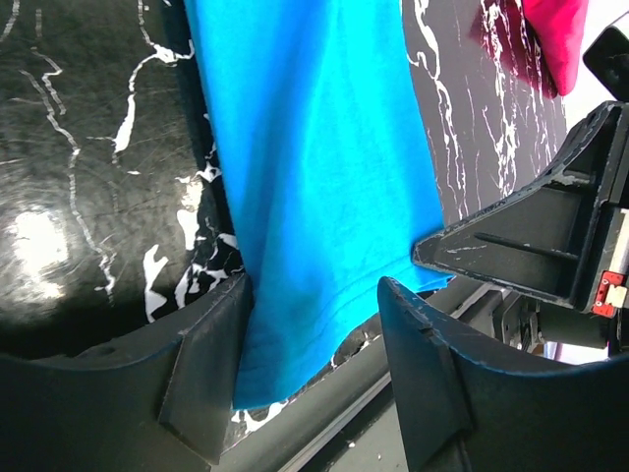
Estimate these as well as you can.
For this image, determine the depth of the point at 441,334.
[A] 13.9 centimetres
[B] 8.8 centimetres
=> [B] 8.8 centimetres
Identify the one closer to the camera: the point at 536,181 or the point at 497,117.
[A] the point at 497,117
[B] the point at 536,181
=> [B] the point at 536,181
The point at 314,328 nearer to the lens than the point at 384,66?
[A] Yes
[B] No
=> [A] Yes
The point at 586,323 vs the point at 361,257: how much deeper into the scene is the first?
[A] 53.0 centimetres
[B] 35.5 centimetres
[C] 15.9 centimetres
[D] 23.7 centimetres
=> [C] 15.9 centimetres
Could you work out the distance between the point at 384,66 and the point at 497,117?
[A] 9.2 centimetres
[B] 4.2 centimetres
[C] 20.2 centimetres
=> [C] 20.2 centimetres
